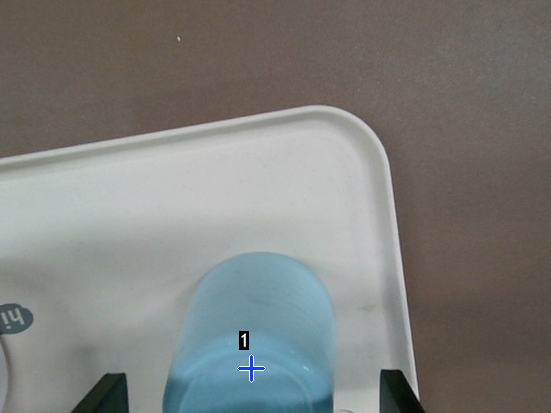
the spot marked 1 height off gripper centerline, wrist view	Up by 21 millimeters
